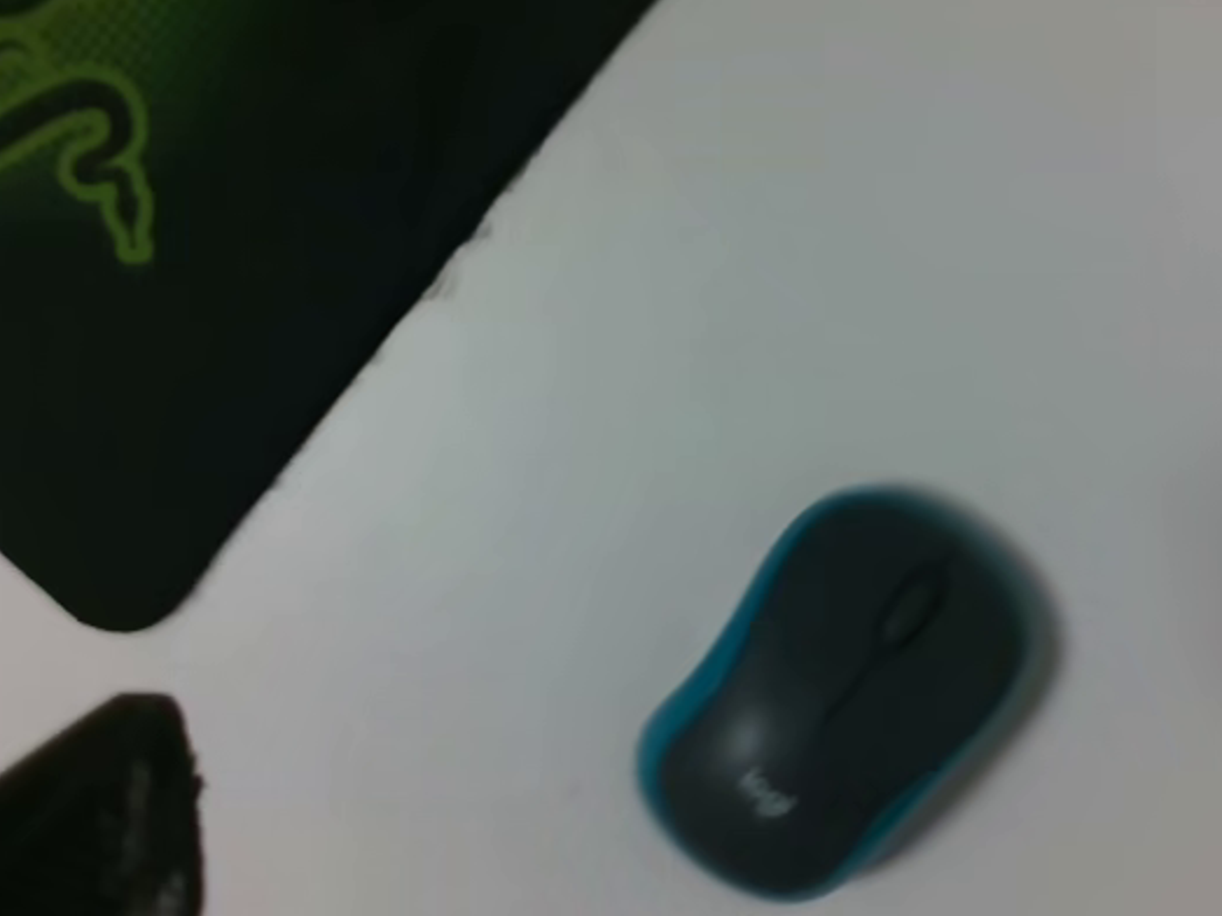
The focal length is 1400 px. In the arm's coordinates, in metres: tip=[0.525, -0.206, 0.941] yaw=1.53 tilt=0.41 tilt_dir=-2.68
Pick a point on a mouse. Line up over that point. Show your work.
Mouse: at (875, 662)
Going straight down, the gripper lands at: (867, 557)
Error right in the image ≈ 0.002 m
Error up in the image ≈ -0.021 m
Image right, in the arm's axes = (cos(yaw), sin(yaw)) = (cos(1.53), sin(1.53)) = (0.041, 0.999)
Image up, in the arm's axes = (-sin(yaw), cos(yaw)) = (-0.999, 0.041)
Move = error right × image right + error up × image up = 0.002 × (0.041, 0.999) + (-0.021) × (-0.999, 0.041) = (0.021, 0.001) m
New position = tip + move = (0.525, -0.206) + (0.021, 0.001) = (0.546, -0.205) m
Length of the move = √(0.021² + 0.001²) = 0.021 m
Lined up to begin with (within 0.02 m)? 0.021 ≥ 0.02, so no
